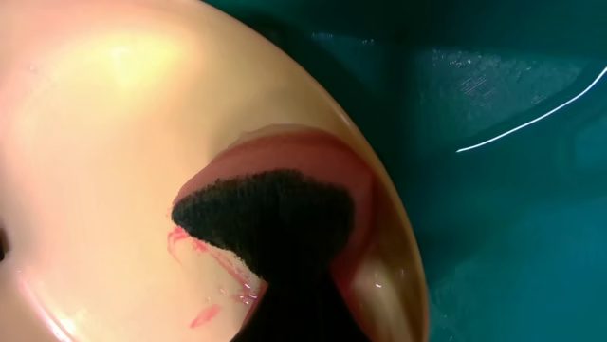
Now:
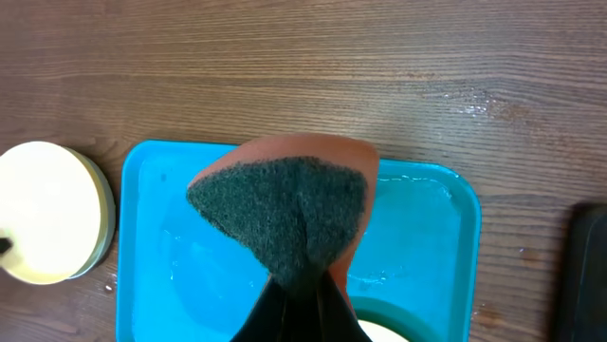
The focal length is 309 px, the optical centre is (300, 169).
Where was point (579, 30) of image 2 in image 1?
out of view
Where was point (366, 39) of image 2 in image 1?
out of view
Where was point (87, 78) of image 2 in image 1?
out of view
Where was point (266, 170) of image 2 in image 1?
moved
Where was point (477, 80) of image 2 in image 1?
out of view
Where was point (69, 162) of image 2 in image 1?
out of view
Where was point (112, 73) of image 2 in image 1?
out of view
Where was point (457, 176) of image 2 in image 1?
out of view
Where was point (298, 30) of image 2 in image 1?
out of view
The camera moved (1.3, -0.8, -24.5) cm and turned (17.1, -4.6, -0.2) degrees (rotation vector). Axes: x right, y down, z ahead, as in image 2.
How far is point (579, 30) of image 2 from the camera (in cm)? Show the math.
Same point in image 1: out of view, so can't triangulate
Depth by eye ≈ 25.6 cm
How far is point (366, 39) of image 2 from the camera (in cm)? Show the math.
Same point in image 1: out of view, so can't triangulate
Depth by eye ≈ 31.1 cm
